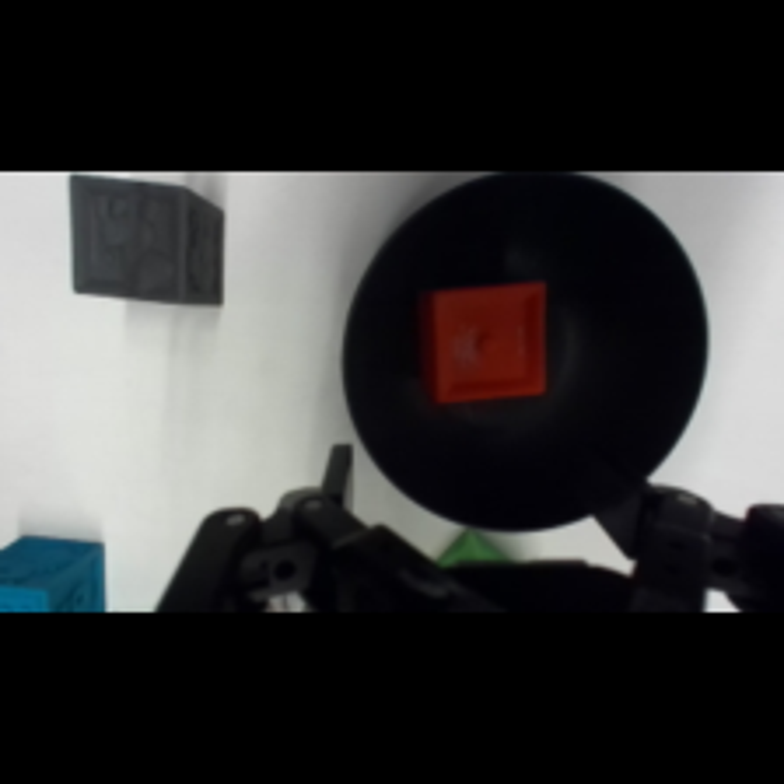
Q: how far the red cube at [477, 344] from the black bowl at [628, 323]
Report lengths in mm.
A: 87
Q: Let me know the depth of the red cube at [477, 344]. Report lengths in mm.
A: 222
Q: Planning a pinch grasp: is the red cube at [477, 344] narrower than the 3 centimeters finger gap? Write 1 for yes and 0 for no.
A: 0
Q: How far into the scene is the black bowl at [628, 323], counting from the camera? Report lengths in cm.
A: 23.4
